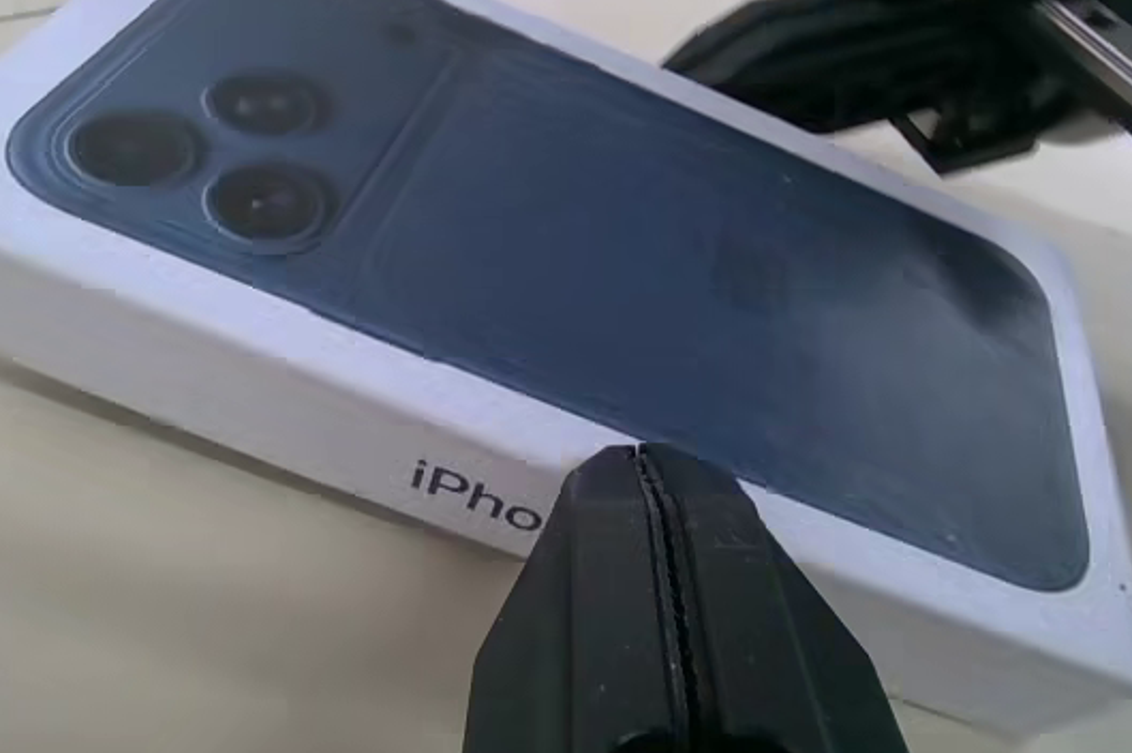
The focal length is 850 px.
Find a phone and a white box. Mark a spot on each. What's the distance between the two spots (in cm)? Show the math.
Phone: pixel (311, 129), depth ≈ 12.4 cm
White box: pixel (73, 300), depth ≈ 10.1 cm
Offset across the image ≈ 3.6 cm
Depth offset = 12.4 - 10.1 = 2.3 cm
Total distance = √(offset across the image² + depth offset²) = √(3.6² + 2.3²) = 4.3 cm
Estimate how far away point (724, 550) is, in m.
0.07
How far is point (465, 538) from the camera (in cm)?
12.3
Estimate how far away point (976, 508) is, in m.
0.12
